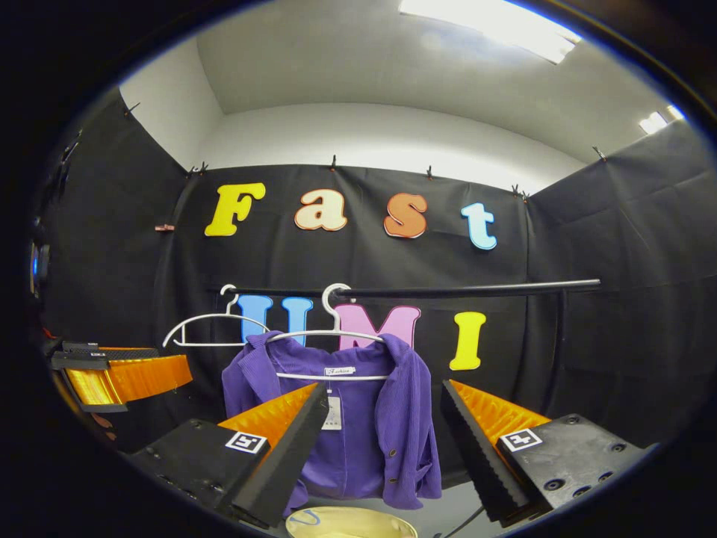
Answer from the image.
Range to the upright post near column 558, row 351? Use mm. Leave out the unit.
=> 255
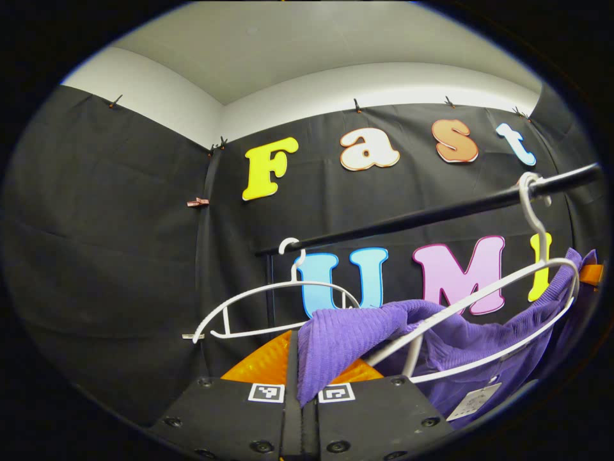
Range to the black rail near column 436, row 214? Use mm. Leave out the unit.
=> 182
